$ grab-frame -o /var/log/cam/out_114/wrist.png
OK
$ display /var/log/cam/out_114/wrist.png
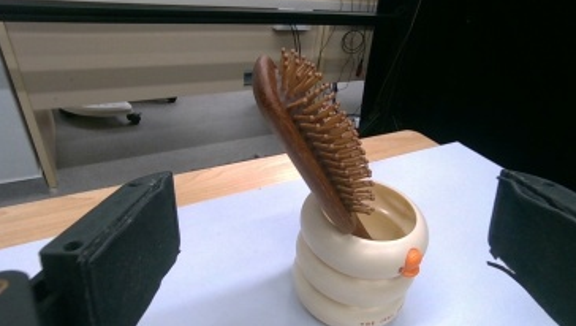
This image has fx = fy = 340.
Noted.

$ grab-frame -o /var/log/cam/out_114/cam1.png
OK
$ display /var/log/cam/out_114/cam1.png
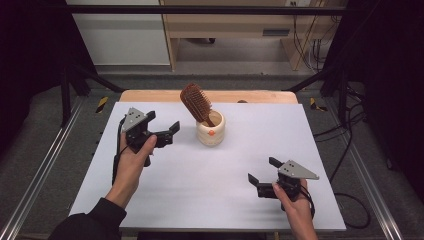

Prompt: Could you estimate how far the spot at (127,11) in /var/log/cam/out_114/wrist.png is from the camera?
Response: Estimated at 89.7cm.

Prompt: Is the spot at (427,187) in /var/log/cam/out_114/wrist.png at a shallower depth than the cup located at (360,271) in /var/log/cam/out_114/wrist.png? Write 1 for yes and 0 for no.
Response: 0

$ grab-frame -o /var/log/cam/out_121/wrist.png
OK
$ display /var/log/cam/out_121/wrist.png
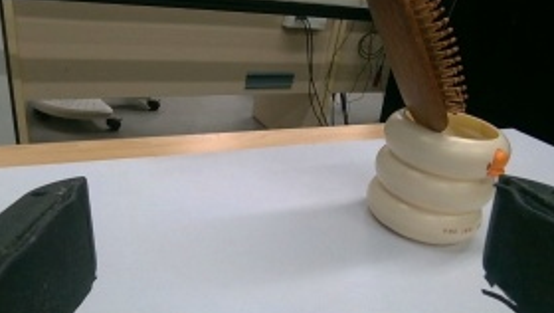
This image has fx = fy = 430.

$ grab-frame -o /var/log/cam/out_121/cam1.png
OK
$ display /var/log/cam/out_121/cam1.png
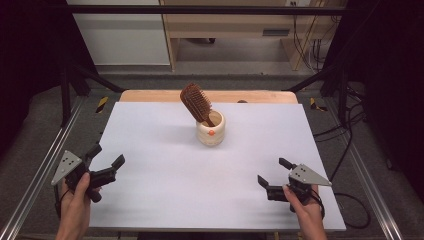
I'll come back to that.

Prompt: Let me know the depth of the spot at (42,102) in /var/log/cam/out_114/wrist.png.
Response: It's about 120.9cm away.

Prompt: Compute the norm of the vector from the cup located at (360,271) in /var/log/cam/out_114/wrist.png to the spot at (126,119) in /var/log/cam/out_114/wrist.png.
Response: Roughly 188.7cm in a straight line.

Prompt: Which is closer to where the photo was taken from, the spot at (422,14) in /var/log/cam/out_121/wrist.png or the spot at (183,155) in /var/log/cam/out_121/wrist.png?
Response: The spot at (422,14) in /var/log/cam/out_121/wrist.png is in front.

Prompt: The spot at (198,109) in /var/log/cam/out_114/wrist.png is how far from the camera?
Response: I'd say 205.2cm.

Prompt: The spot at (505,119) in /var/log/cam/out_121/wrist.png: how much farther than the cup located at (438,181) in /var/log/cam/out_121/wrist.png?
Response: The spot at (505,119) in /var/log/cam/out_121/wrist.png is farther by 121.4cm.

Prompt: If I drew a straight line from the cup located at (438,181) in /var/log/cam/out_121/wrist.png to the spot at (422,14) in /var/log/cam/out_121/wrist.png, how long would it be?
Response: It comes to 13.1cm.

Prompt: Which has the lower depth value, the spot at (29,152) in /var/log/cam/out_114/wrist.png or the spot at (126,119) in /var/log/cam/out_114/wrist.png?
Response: That would be the spot at (29,152) in /var/log/cam/out_114/wrist.png.

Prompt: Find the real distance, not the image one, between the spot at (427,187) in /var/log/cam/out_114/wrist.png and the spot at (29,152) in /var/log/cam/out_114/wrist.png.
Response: Close to 135.2cm.

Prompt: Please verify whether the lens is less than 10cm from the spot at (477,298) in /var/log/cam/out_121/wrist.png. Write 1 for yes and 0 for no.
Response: 0

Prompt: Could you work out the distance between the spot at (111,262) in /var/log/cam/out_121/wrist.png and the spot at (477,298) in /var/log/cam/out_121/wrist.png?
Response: About 27.1cm, straight-line.

